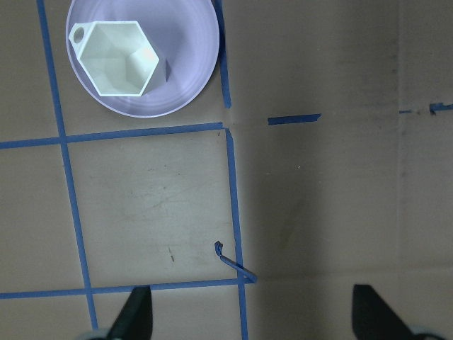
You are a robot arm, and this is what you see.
1. Estimate the distance from the camera to the pale lavender plate at (x=181, y=26).
Somewhere near 43.0 centimetres.
2. What lateral offset separates the pale lavender plate at (x=181, y=26) from the gripper's fingertips?
7.4 centimetres to the left or so.
